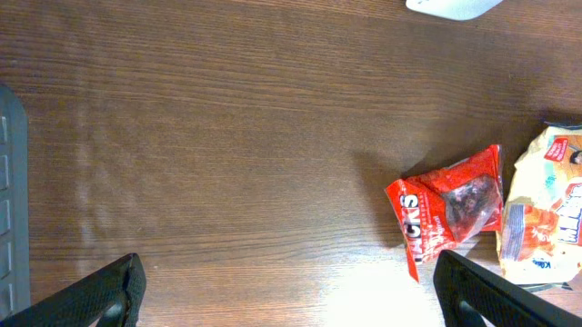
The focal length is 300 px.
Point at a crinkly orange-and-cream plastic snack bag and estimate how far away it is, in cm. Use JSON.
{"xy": [538, 237], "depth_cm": 35.9}
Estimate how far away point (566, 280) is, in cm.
36.2
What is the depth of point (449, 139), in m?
0.361
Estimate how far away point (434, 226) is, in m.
0.327
